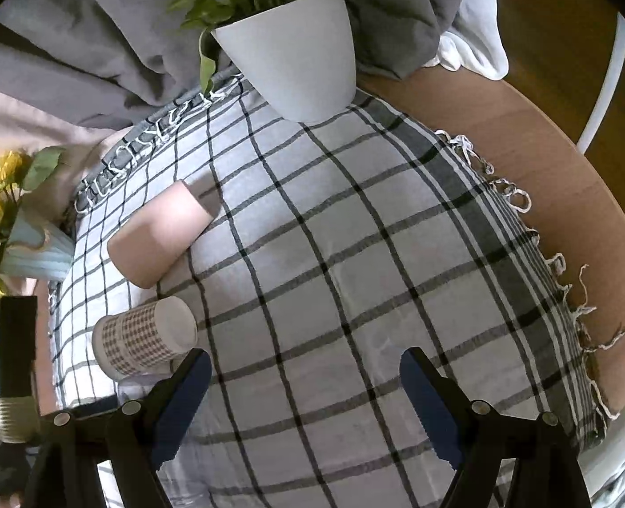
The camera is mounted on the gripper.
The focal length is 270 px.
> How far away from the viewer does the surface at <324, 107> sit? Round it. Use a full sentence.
The distance from the camera to the surface at <324, 107> comes out to 11 inches.
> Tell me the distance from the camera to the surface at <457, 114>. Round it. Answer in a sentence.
Seen from the camera, the surface at <457, 114> lies at a depth of 10 inches.
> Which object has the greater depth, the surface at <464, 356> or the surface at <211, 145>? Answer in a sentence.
Given the surface at <464, 356> and the surface at <211, 145>, the farther one from the lens is the surface at <211, 145>.
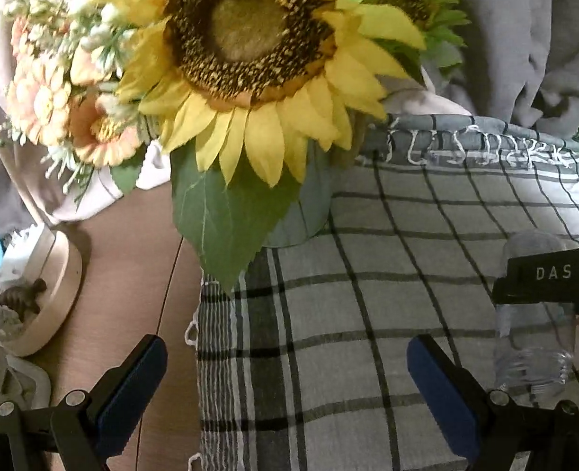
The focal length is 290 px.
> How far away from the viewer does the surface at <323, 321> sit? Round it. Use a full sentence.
The distance from the camera to the surface at <323, 321> comes out to 9 inches.
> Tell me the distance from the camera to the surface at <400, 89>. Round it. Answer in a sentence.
Seen from the camera, the surface at <400, 89> lies at a depth of 13 inches.
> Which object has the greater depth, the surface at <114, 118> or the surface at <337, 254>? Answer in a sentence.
Given the surface at <114, 118> and the surface at <337, 254>, the farther one from the lens is the surface at <337, 254>.
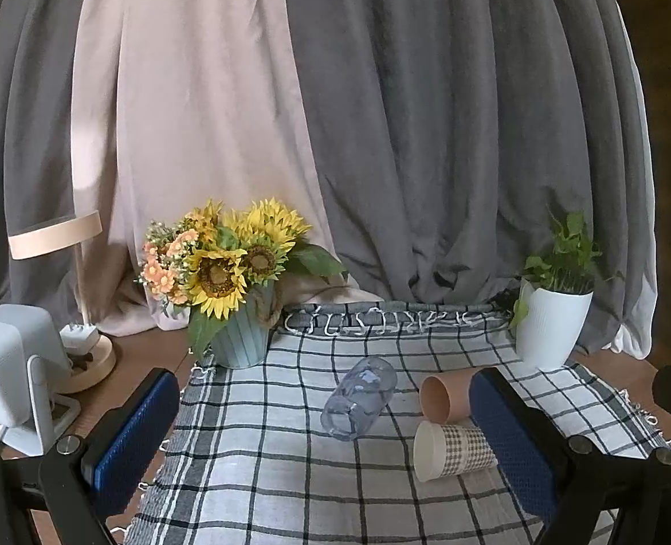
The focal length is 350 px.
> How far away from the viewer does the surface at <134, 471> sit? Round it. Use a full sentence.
The distance from the camera to the surface at <134, 471> comes out to 3 inches.
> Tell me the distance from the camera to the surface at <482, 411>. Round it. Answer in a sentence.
Seen from the camera, the surface at <482, 411> lies at a depth of 4 inches.
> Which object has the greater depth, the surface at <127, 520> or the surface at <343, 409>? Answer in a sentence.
Given the surface at <127, 520> and the surface at <343, 409>, the farther one from the lens is the surface at <343, 409>.
